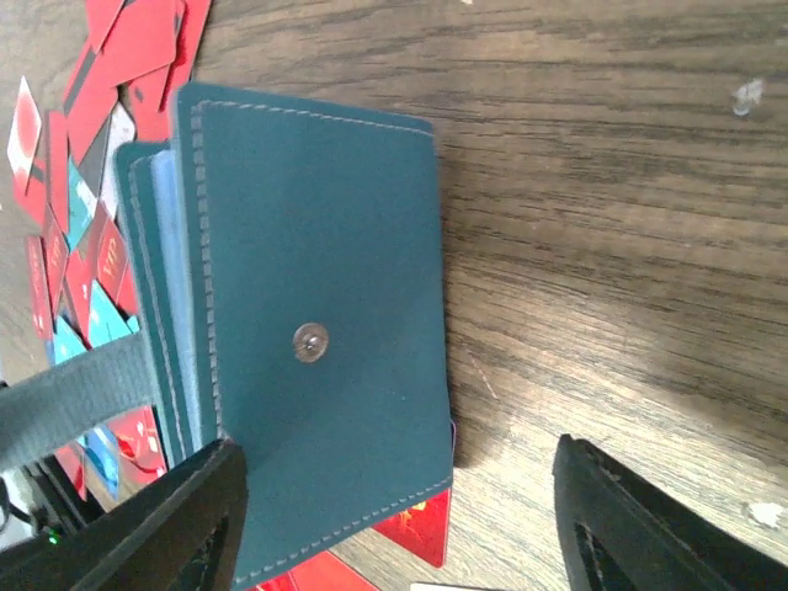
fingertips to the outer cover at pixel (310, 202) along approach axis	2.8 cm
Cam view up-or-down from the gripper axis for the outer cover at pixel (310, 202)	up
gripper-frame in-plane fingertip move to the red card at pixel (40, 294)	31.4 cm left; 10.5 cm down
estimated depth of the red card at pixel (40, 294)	41.7 cm
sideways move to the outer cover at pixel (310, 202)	1.9 cm left
